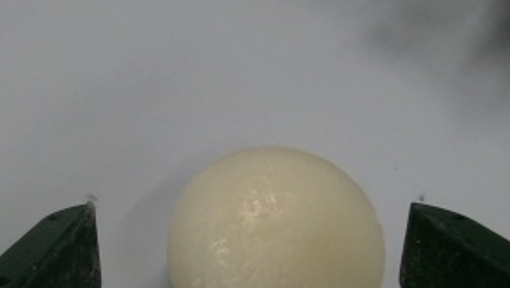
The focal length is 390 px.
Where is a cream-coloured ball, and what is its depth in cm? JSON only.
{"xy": [277, 250], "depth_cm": 11.2}
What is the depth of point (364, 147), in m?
0.173
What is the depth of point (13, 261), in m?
0.072
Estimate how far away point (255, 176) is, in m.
0.123
